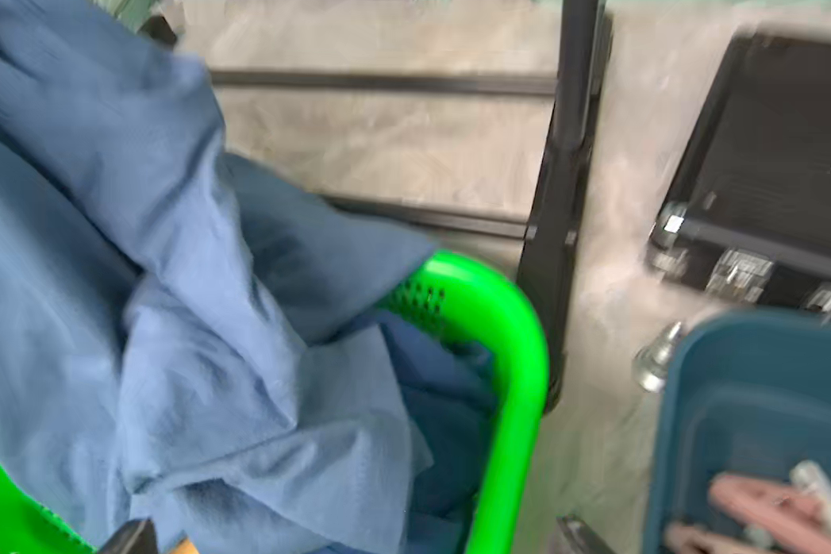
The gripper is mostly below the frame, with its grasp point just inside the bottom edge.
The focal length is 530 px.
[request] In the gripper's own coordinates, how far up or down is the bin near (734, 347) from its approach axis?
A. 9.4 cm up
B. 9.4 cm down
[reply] B. 9.4 cm down
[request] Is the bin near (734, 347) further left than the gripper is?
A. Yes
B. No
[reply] B. No
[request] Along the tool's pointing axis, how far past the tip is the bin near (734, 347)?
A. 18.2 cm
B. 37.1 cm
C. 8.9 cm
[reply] A. 18.2 cm
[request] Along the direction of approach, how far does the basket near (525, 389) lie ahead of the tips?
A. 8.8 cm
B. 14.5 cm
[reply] B. 14.5 cm
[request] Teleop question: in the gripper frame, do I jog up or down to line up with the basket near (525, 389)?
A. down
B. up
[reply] A. down
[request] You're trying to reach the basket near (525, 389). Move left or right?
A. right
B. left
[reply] A. right
